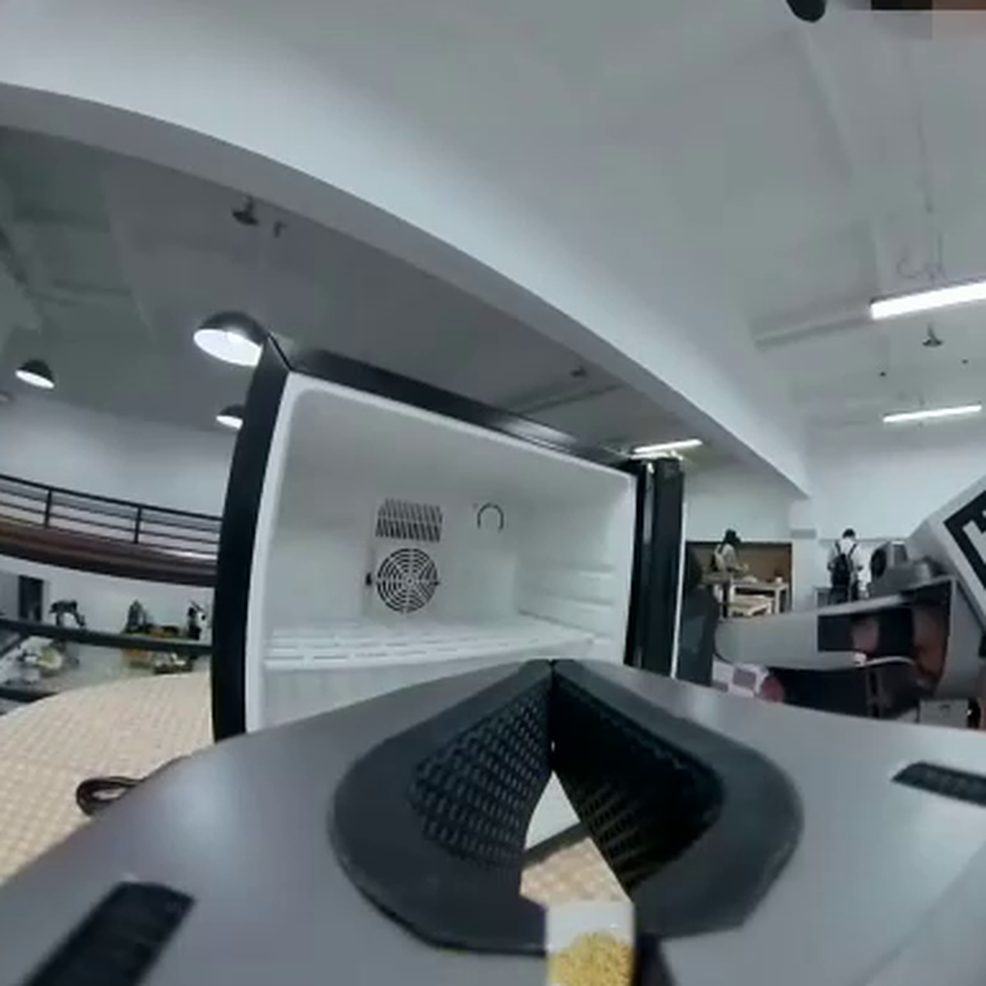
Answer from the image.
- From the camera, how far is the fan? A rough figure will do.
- 46 cm
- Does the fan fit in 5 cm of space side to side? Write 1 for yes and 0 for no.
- 0
